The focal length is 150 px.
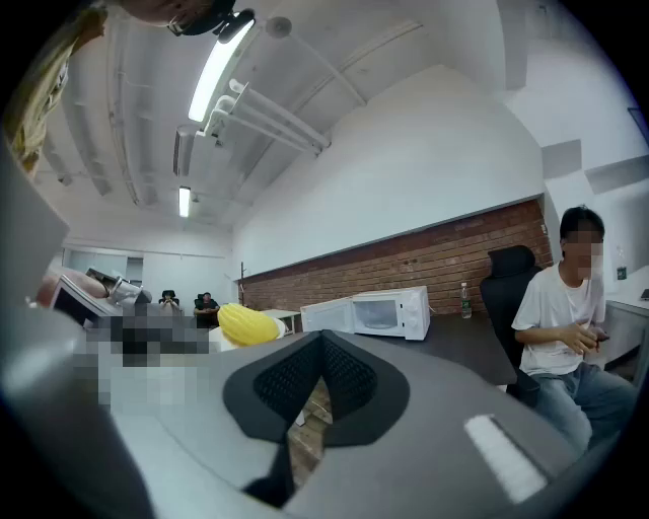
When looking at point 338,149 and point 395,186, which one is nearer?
point 395,186

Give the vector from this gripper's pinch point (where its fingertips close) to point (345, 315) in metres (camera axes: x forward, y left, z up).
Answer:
(0.794, -0.129, -0.308)

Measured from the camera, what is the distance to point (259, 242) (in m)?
2.824

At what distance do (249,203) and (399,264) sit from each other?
342.1 cm

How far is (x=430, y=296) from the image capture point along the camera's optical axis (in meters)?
1.025

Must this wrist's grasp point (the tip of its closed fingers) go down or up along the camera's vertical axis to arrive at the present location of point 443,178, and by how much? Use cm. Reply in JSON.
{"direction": "up", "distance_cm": 61.6}

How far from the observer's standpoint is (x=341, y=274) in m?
1.632

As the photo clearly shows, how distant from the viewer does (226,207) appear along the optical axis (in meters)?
3.322

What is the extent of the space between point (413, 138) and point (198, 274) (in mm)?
5132

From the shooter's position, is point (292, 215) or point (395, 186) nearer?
point (395, 186)

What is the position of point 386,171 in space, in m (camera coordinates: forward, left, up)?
(1.178, -0.532, 0.739)

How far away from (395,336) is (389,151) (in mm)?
1453

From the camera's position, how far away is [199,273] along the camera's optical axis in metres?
3.520

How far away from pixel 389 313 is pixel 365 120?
192.3cm

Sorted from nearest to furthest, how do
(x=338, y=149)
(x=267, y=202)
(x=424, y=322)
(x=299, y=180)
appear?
1. (x=424, y=322)
2. (x=338, y=149)
3. (x=299, y=180)
4. (x=267, y=202)

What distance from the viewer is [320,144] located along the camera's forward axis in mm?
1747

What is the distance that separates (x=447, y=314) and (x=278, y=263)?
214.3cm

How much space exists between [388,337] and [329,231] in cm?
114.6

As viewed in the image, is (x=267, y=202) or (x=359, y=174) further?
(x=267, y=202)

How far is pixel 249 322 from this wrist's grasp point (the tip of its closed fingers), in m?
0.134

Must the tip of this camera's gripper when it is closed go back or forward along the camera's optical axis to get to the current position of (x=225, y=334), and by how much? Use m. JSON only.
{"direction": "forward", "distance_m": 0.088}

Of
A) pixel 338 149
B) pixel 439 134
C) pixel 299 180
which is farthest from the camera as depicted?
pixel 299 180

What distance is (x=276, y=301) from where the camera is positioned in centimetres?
252.9

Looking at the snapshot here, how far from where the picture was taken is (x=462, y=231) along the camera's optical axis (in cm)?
88.3

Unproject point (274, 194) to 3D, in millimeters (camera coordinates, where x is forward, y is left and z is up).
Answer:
(2532, 905, 1116)

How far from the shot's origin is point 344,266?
5.274 feet

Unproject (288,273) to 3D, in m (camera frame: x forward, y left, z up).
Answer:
(2.308, 0.567, -0.249)
